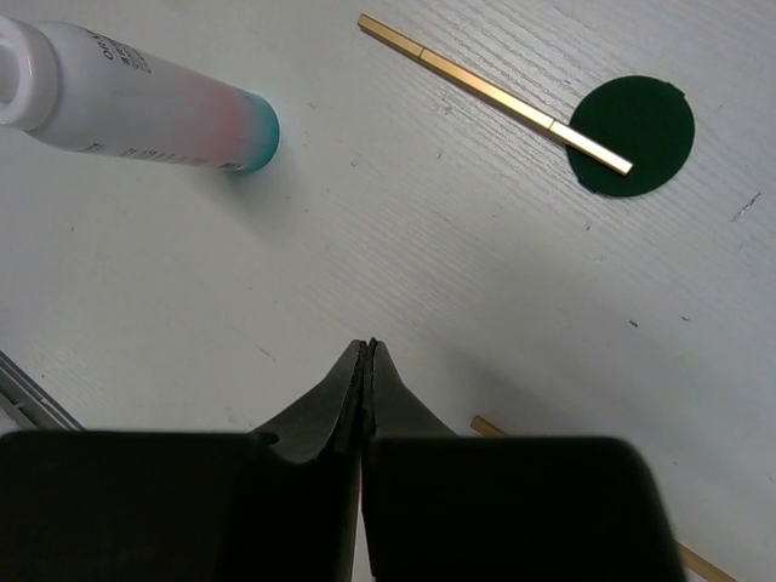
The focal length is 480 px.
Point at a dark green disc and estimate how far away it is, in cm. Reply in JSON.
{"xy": [637, 115], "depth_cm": 21.1}
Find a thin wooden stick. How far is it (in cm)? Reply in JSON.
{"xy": [694, 563], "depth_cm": 23.9}
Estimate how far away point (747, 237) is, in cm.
21.0
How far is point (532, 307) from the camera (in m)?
0.244
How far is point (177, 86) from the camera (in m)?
0.199
